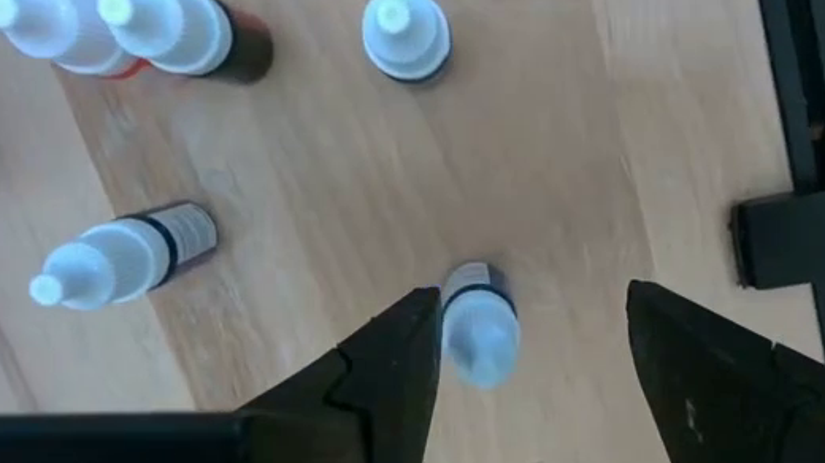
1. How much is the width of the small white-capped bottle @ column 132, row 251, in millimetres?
17 mm
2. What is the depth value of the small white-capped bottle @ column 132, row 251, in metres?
0.109 m
